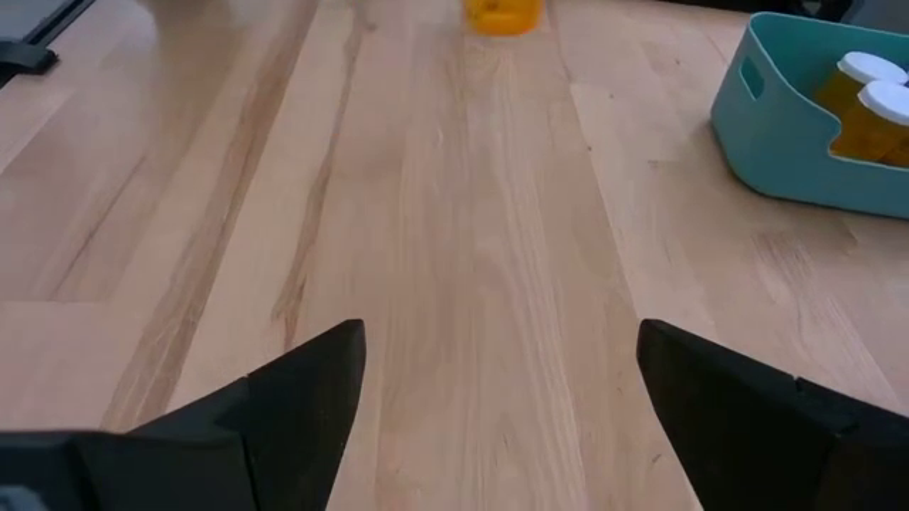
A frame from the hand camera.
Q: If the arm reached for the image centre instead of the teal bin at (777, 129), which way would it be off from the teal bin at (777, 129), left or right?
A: left
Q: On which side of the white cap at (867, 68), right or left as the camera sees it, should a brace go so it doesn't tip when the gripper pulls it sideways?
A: left
